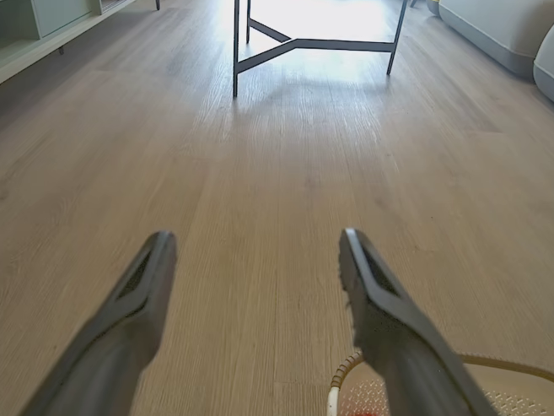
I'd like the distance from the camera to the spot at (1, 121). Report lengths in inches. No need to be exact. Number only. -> 48
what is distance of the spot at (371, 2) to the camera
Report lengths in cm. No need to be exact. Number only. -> 285
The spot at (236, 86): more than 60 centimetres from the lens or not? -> yes
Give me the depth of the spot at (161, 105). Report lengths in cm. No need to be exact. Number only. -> 136
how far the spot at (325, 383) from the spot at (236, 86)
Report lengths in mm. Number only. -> 1093
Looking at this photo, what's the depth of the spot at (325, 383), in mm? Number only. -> 621
